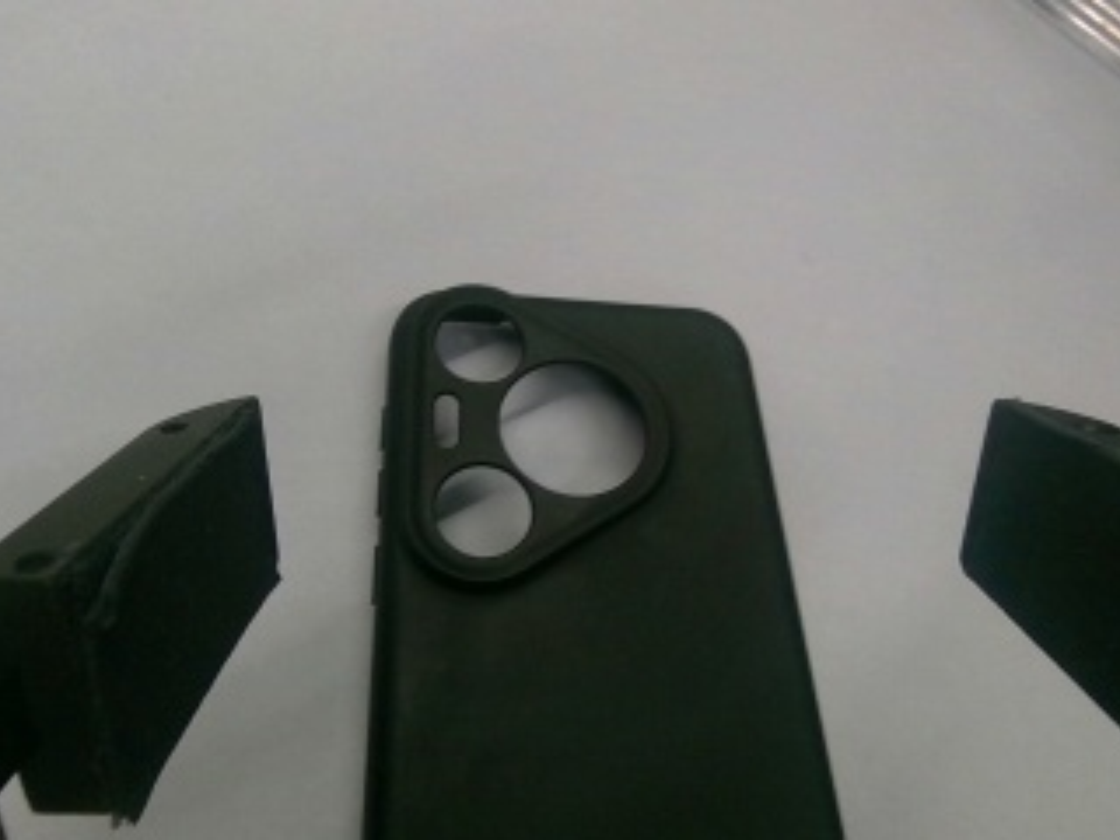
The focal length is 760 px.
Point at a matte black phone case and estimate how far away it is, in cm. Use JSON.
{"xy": [593, 708], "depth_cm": 12.4}
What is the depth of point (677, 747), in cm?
12.4
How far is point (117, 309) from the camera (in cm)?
15.7
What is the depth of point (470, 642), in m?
0.126
